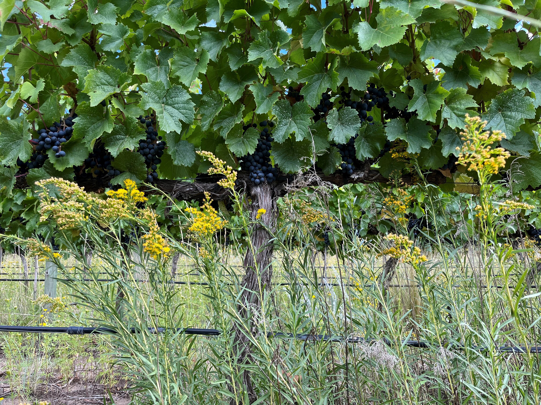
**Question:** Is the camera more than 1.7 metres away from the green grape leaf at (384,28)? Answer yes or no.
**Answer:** no

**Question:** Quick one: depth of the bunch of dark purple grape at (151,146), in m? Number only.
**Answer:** 1.27

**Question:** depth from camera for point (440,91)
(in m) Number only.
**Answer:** 1.21

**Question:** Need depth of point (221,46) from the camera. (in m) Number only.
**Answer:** 1.20

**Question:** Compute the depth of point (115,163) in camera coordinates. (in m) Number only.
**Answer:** 1.25

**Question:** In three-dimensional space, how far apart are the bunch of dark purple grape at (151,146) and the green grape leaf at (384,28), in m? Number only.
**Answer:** 0.61

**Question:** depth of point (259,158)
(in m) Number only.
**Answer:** 1.27

